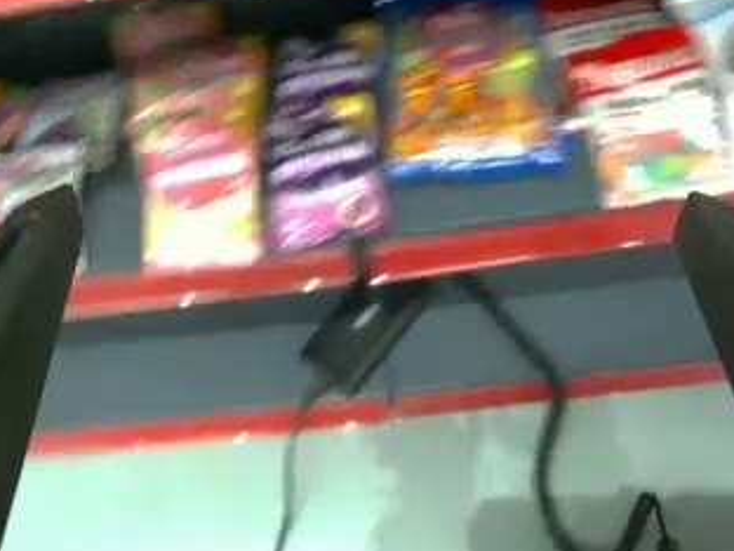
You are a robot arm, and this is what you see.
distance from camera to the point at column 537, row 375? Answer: 108.8 cm.
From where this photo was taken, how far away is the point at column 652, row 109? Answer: 73.7 cm.
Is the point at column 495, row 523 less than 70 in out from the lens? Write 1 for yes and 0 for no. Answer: 1
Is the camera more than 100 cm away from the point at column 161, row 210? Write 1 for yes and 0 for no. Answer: 0
